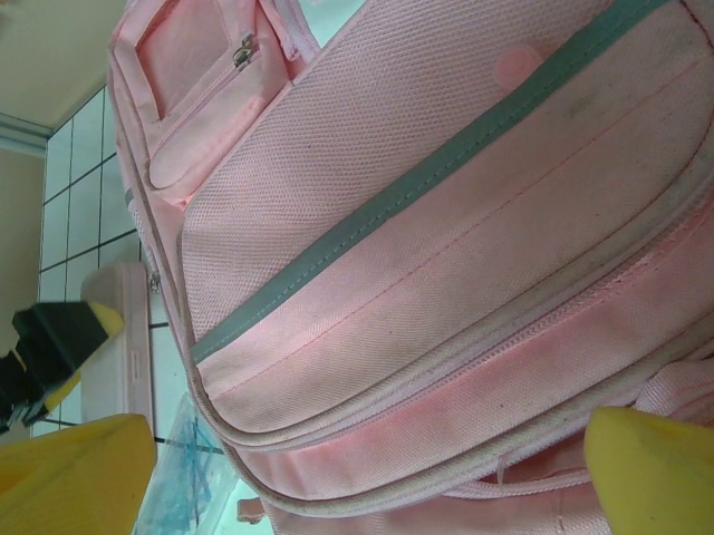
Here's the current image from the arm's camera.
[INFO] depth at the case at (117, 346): 39.5 cm
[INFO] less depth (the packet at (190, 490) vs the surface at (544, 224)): the surface at (544, 224)
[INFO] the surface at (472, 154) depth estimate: 14.3 cm
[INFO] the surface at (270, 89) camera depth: 21.7 cm
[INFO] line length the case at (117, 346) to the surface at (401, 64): 35.5 cm
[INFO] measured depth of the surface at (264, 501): 18.0 cm
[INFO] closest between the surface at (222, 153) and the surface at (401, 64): the surface at (401, 64)
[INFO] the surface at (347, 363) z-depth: 16.3 cm
